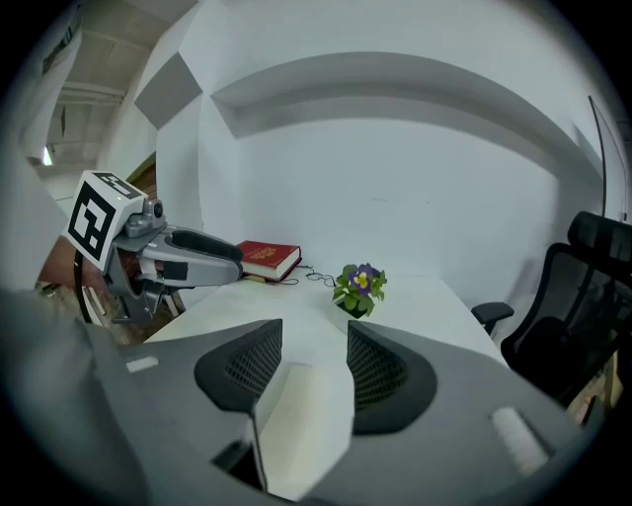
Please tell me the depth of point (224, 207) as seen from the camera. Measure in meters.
Depth: 0.517 m.

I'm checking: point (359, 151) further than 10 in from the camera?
yep

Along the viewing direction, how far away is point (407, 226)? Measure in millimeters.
It's about 455 mm away.

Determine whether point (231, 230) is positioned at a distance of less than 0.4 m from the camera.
nope

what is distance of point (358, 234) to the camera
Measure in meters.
Close to 0.507 m.

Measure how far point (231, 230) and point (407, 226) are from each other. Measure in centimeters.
I get 66.1 cm.

